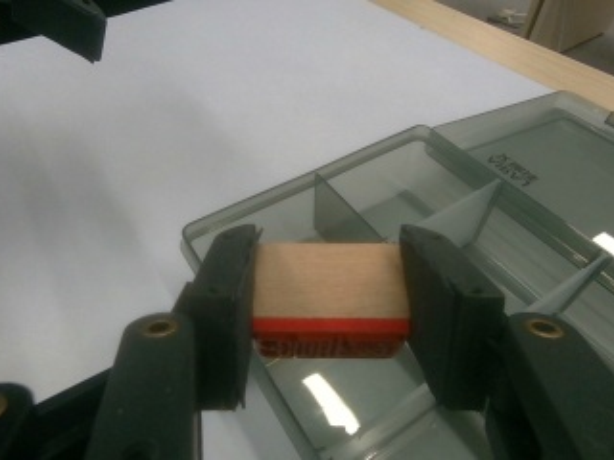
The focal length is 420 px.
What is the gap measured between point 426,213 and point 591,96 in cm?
22.6

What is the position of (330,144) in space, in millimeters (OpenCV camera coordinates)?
(15, -54, 266)

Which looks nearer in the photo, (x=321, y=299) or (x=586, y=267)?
(x=321, y=299)

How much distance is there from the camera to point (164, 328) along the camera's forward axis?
0.217ft

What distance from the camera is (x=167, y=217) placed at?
22.4 cm

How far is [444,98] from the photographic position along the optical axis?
0.301 meters

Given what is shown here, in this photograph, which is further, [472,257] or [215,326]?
[472,257]

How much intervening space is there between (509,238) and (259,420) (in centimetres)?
13.5

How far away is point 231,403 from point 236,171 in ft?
0.635

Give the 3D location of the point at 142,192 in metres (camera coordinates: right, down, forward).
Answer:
(-0.095, -0.022, 0.237)

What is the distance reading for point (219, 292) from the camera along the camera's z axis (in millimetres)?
68

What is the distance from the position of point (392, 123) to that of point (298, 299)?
22.4cm

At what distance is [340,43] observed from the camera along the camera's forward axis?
0.356 meters

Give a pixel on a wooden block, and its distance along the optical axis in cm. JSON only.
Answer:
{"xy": [330, 280], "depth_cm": 8.4}

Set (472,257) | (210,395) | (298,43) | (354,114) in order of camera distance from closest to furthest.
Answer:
1. (210,395)
2. (472,257)
3. (354,114)
4. (298,43)

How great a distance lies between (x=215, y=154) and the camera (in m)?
0.260

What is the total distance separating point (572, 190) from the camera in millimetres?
235

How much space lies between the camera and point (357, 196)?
0.702 feet
